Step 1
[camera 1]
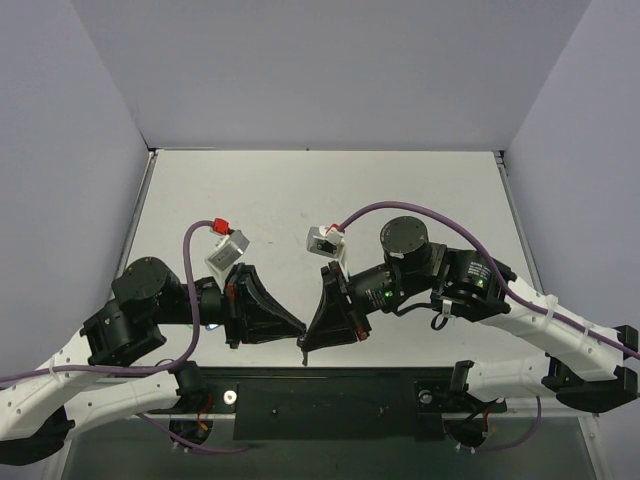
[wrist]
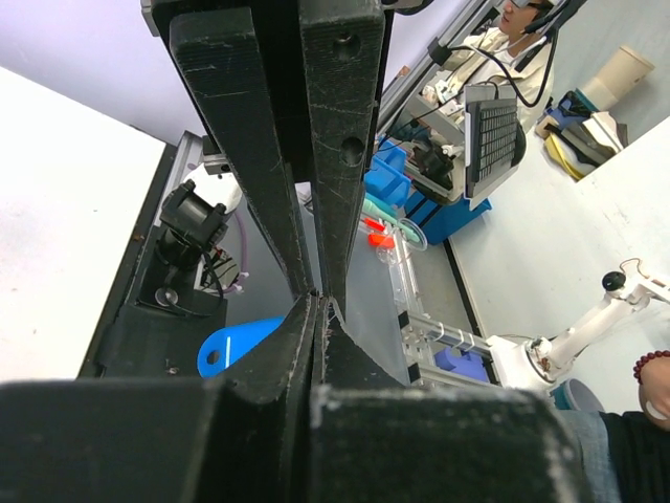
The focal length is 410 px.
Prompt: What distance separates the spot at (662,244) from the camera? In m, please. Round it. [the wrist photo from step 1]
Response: 1.9 m

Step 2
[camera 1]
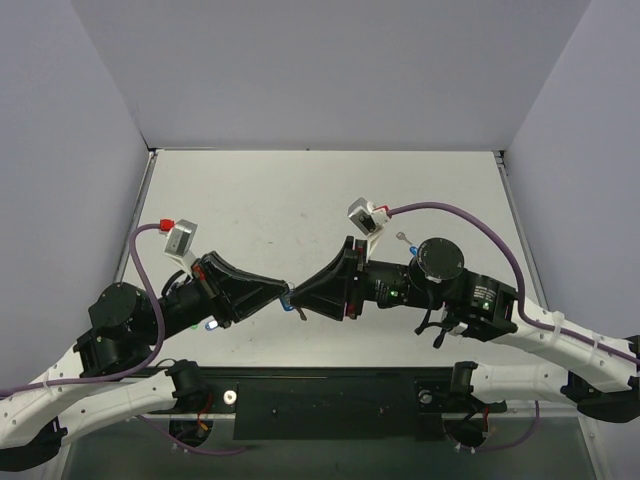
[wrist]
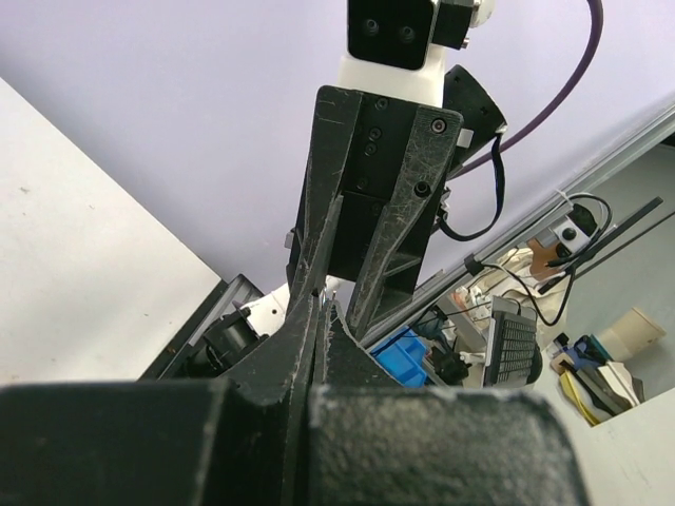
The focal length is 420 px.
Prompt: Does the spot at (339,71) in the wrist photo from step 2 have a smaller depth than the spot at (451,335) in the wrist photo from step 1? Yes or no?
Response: Yes

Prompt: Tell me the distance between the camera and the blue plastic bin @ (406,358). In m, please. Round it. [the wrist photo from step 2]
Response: 1.1 m

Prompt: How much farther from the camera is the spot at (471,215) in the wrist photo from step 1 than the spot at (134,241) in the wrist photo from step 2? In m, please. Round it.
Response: 2.1 m

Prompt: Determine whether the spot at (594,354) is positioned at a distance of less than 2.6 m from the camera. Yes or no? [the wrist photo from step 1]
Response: Yes

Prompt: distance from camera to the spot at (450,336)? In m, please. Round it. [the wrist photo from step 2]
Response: 1.6 m

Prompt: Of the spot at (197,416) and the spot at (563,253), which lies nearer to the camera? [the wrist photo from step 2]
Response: The spot at (197,416)

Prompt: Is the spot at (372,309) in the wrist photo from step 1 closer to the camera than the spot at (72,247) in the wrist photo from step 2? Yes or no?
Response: No

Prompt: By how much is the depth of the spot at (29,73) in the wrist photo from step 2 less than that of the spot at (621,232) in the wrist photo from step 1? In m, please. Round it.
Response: 1.3 m

